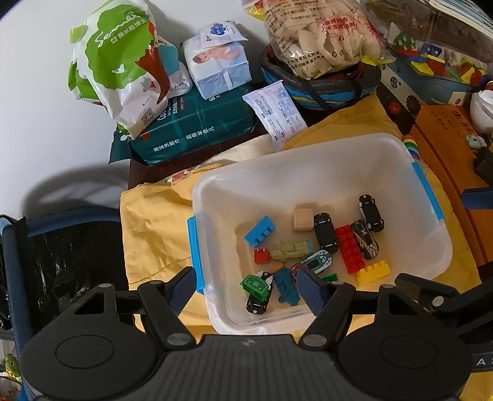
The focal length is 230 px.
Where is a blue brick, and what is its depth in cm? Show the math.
Pixel: (264, 227)
Edges: (248, 243), (271, 220)
Apparent size = √((271 − 248)² + (243 − 220)²) = 33 px
Physical size ≈ 4.9 cm
Distance = focal length × physical size ÷ apparent size = 230 × 4.9 ÷ 33 = 34.2 cm
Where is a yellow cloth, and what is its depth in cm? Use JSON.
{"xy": [156, 212], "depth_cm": 40.3}
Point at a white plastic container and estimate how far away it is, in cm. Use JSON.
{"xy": [322, 177], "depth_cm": 30.0}
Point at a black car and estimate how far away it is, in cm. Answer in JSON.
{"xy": [370, 213], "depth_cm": 33.0}
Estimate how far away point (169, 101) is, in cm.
42.4
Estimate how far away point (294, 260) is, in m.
0.338
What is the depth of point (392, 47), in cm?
31.1
